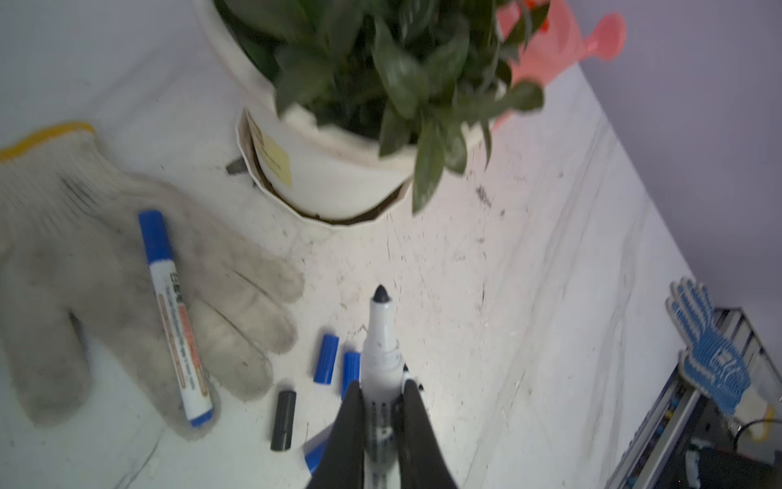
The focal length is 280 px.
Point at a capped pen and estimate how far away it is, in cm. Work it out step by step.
Location: (175, 315)
Edge pixels: (149, 210), (202, 424)
Apparent size = sqrt((202 - 149)^2 + (424 - 210)^2) = 220 px
Actual size: about 13.8 cm
Depth = focal length * actual size / apparent size = 280 * 13.8 / 220 = 17.6 cm
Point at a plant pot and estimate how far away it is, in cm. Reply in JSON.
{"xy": [338, 177], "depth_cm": 15.8}
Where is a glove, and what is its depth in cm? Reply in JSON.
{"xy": [63, 262], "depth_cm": 17.6}
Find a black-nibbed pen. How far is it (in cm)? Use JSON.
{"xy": [381, 334], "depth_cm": 8.1}
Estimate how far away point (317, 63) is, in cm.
9.1
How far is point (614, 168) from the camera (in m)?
0.451
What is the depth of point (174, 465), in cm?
17.8
